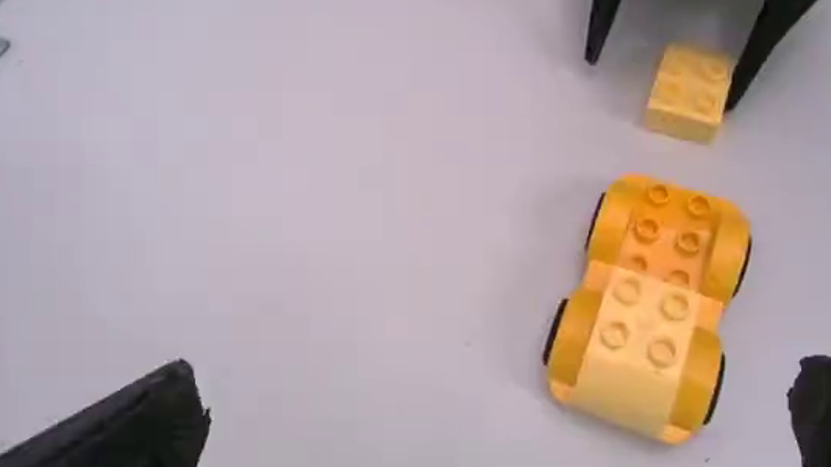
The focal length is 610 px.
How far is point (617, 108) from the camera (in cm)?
29.2
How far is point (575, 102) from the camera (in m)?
0.29
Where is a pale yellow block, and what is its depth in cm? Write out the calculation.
Position in the image: (686, 106)
Edge pixels: (679, 138), (698, 51)
Span in the image = sqrt((698 - 679)**2 + (138 - 51)**2) = 89 px
Real span ~ 4.0 cm
Distance = focal length * real span / span in the image = 610 * 4.0 / 89 = 27.4 cm
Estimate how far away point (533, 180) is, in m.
0.28
